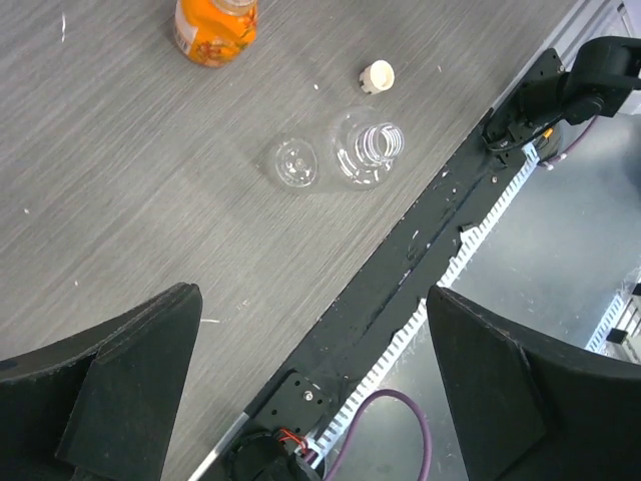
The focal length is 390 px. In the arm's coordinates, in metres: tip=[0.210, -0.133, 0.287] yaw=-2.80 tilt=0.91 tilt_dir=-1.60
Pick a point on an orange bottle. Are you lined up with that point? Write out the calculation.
Orange bottle: pixel (214, 30)
Spot straight below the gripper: (201, 247)
Error right in the image ≈ 0.002 m
Error up in the image ≈ 0.184 m
Image right, in the arm's axes = (cos(yaw), sin(yaw)) = (cos(-2.80), sin(-2.80)) = (-0.942, -0.335)
Image up, in the arm's axes = (-sin(yaw), cos(yaw)) = (0.335, -0.942)
Move = error right × image right + error up × image up = 0.002 × (-0.942, -0.335) + 0.184 × (0.335, -0.942) = (0.060, -0.174) m
Goal = tip + move = (0.210, -0.133) + (0.060, -0.174) = (0.270, -0.307) m
Distance to move = √(0.060² + (-0.174)²) = 0.184 m
Lined up (within 0.02 m)? 0.184 ≥ 0.02, so no
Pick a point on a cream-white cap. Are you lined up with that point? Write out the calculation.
Cream-white cap: pixel (377, 77)
Spot straight below the gripper: (201, 247)
Error right in the image ≈ 0.191 m
Error up in the image ≈ 0.189 m
Image right, in the arm's axes = (cos(yaw), sin(yaw)) = (cos(-2.80), sin(-2.80)) = (-0.942, -0.335)
Image up, in the arm's axes = (-sin(yaw), cos(yaw)) = (0.335, -0.942)
Move = error right × image right + error up × image up = 0.191 × (-0.942, -0.335) + 0.189 × (0.335, -0.942) = (-0.117, -0.242) m
Goal = tip + move = (0.210, -0.133) + (-0.117, -0.242) = (0.093, -0.375) m
Distance to move = √((-0.117)² + (-0.242)²) = 0.269 m
Lined up (within 0.02 m)? 0.269 ≥ 0.02, so no
